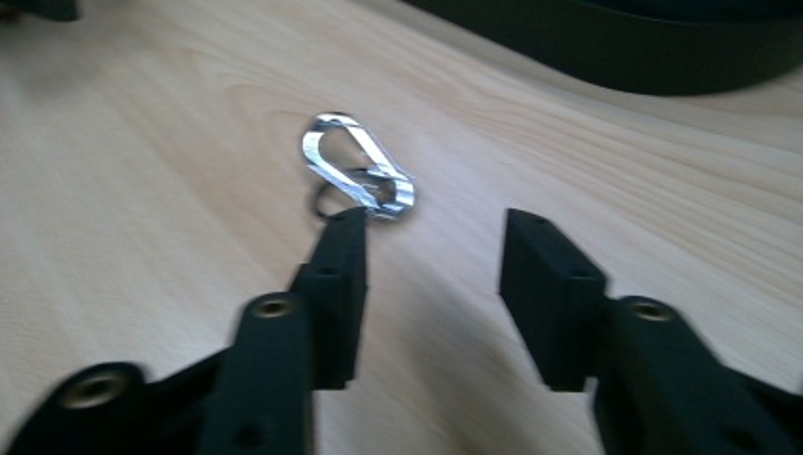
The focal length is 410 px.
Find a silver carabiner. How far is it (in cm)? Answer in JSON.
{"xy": [383, 173], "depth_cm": 14.5}
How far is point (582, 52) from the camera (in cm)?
15.7
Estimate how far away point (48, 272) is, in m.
0.149
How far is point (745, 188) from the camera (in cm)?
13.3
